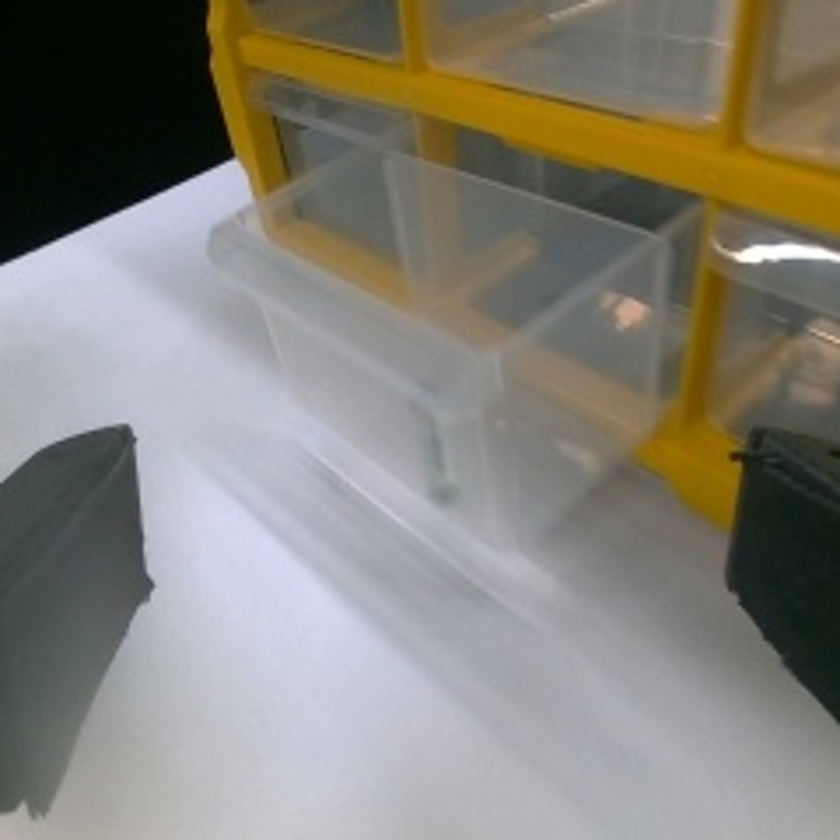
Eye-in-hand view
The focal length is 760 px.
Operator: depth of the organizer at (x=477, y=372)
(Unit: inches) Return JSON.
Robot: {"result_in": 6.7}
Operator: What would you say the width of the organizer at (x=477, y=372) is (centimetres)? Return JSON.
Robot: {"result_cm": 13.9}
